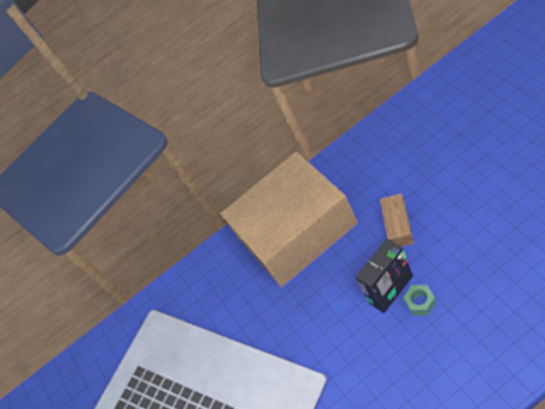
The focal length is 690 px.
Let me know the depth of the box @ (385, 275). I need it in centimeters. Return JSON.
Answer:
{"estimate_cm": 96.0}
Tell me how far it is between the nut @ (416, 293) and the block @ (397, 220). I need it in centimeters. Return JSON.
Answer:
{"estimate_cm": 11.8}
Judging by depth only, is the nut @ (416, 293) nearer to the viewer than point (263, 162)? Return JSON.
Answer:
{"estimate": true}
